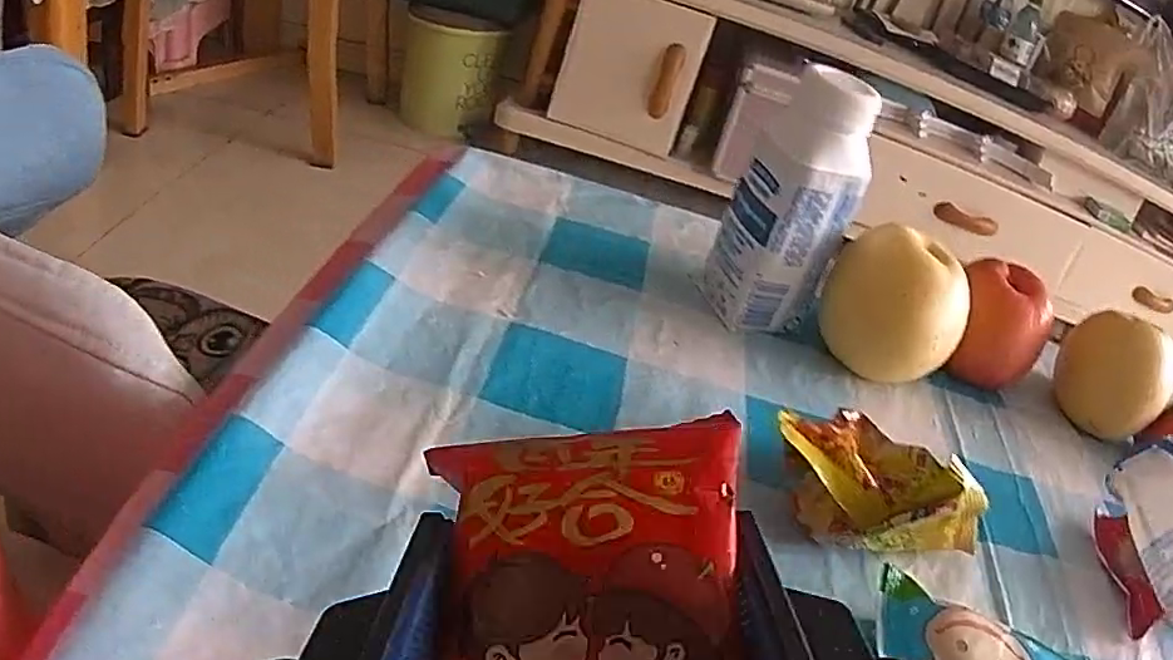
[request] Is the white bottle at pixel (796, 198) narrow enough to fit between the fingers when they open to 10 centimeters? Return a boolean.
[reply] True
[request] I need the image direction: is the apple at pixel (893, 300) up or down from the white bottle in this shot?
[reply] down
